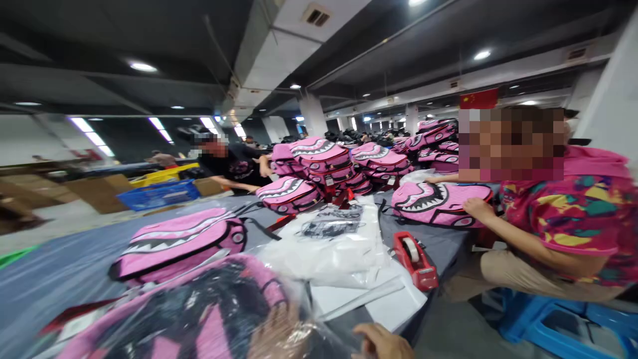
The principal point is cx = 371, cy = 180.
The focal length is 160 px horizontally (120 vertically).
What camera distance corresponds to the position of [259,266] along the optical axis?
20.00 inches

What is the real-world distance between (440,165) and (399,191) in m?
0.95

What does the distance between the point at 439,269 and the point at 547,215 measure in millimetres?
367

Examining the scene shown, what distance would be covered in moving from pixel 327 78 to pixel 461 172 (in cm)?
617.6

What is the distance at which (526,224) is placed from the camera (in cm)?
48.1

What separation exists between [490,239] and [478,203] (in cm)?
27.3

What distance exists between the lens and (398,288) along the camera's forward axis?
0.46m

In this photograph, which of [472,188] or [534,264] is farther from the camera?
[472,188]

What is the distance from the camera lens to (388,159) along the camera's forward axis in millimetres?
1268

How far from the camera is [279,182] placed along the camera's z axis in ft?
4.04

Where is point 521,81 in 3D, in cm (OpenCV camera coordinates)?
(545.3, -478.1, 568.1)

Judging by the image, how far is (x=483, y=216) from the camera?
59.3 cm

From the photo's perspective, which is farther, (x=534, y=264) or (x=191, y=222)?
(x=191, y=222)

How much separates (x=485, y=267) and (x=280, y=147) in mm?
1595

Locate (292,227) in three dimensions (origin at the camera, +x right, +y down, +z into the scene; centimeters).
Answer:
(-41.6, 33.0, 82.2)

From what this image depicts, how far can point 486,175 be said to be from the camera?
2.598 ft

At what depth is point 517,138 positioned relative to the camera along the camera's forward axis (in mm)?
394

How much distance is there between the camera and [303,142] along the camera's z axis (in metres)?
1.21

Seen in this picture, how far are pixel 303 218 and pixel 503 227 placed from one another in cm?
92.8

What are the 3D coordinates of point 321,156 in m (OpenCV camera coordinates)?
(-0.341, -0.220, 1.075)
